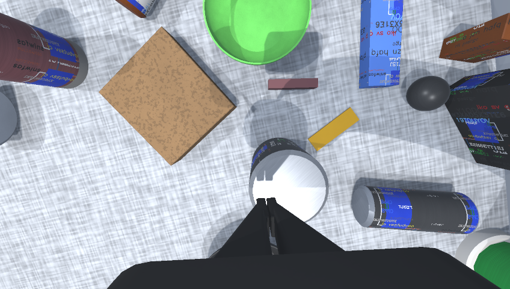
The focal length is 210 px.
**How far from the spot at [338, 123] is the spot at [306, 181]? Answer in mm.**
134 millimeters

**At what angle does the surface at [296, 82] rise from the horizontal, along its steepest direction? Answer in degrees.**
0 degrees

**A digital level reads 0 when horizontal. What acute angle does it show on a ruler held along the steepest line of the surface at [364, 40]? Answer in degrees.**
90 degrees

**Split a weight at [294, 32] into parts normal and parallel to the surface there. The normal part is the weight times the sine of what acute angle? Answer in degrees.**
38 degrees

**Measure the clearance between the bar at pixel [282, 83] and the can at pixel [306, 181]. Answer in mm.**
64 millimeters

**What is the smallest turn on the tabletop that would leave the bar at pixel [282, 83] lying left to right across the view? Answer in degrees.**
1 degree

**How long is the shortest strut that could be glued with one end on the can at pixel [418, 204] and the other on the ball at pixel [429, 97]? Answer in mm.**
101 millimeters

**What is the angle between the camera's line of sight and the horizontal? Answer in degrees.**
82 degrees

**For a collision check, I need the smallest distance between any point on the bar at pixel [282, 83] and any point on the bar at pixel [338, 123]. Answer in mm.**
49 millimeters

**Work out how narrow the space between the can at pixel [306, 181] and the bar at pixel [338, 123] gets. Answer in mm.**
17 millimeters

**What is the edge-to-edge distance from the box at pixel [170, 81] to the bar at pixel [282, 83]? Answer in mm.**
48 millimeters

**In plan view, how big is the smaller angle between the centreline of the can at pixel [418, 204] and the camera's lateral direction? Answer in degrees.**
4 degrees

